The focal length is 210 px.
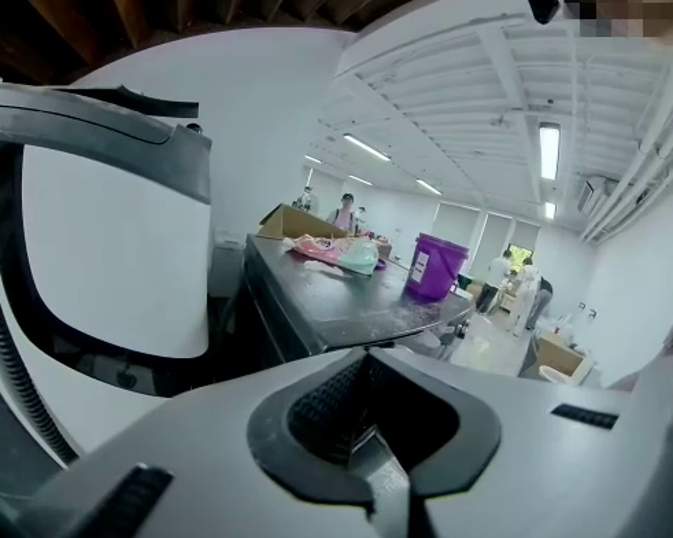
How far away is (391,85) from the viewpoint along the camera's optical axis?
69.16 inches

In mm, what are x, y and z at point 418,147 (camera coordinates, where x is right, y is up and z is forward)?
(1345, 2019, 2934)

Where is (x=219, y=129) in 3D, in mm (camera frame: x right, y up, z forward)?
(-749, 839, 1056)

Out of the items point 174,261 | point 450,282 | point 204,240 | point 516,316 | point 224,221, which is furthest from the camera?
point 516,316

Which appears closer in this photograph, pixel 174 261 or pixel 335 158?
pixel 174 261

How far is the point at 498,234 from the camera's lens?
137.36 inches

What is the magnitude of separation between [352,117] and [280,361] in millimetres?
3419

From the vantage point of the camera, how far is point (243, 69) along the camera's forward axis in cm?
92.0

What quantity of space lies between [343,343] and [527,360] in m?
2.19

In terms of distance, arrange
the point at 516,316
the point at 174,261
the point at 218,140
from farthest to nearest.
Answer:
the point at 516,316, the point at 218,140, the point at 174,261

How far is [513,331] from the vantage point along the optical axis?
281.8cm

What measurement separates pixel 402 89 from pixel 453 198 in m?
2.59

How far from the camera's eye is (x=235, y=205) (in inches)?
53.17

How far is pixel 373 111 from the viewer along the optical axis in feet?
7.67

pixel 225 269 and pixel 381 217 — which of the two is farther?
pixel 381 217

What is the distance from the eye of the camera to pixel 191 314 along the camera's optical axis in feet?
1.02

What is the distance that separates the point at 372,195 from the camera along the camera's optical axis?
4.20 metres

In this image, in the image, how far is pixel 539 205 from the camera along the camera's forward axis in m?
2.61

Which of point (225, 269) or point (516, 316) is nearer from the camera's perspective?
point (225, 269)

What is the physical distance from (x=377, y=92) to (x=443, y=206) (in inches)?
105.11

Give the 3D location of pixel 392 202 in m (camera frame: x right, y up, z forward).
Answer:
(1.154, 1.376, 4.046)

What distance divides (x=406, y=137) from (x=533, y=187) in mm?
2184

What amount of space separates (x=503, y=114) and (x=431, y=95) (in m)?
0.85
